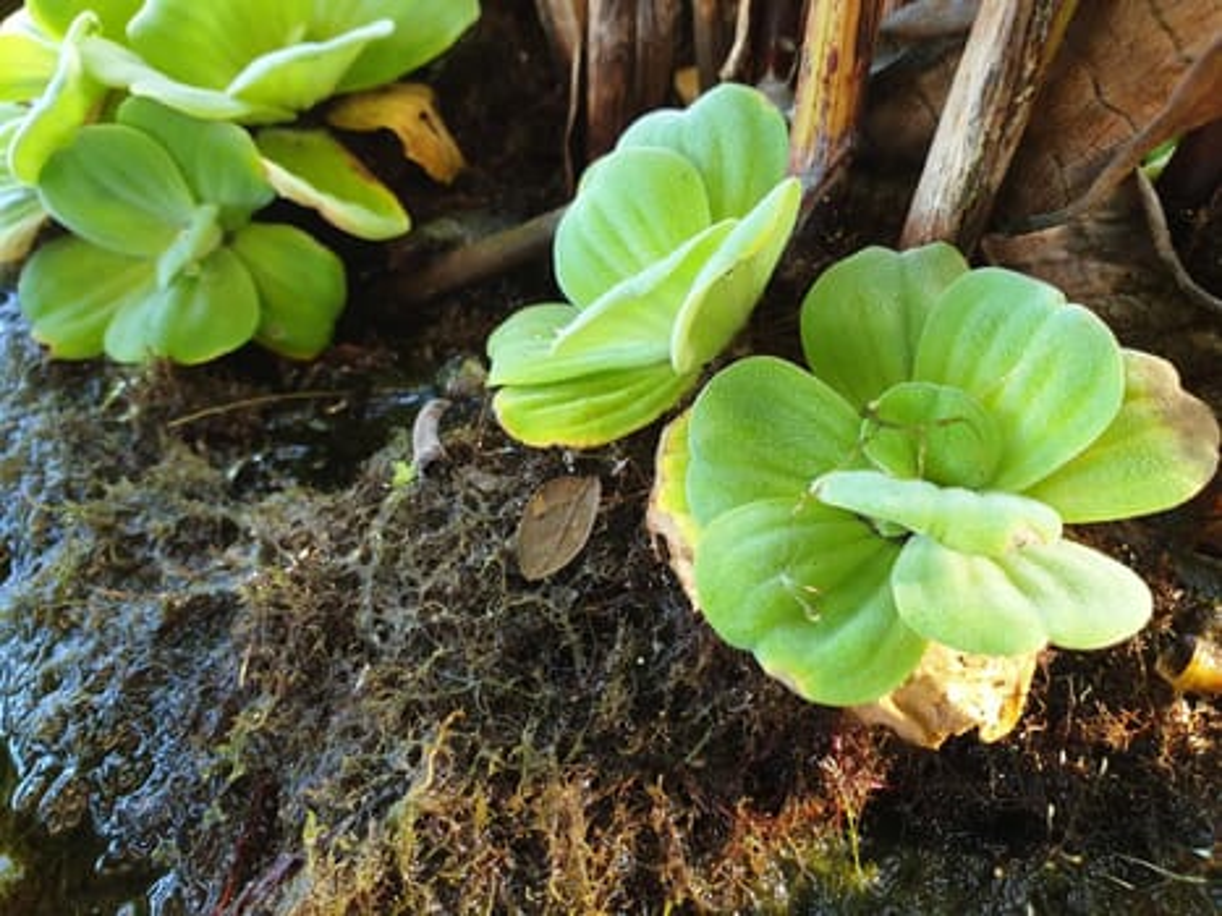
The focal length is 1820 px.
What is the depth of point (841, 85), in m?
0.45
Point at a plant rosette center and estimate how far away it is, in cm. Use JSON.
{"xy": [925, 477], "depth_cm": 40.1}
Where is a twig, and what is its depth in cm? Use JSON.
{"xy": [482, 257], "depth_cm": 54.5}
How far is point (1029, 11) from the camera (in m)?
0.41
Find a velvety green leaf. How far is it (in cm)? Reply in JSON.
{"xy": [1019, 598], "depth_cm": 37.0}
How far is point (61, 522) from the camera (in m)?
0.51
